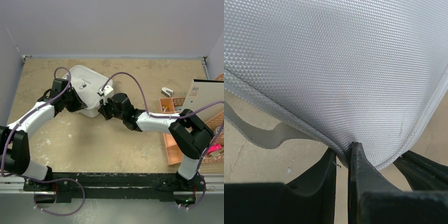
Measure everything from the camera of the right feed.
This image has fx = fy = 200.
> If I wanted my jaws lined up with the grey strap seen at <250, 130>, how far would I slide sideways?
It comes to 9.2 cm left.
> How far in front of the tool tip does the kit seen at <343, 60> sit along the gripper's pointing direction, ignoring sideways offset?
About 2.6 cm, forward only.
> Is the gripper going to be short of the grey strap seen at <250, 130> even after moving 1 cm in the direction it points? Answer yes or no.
Yes
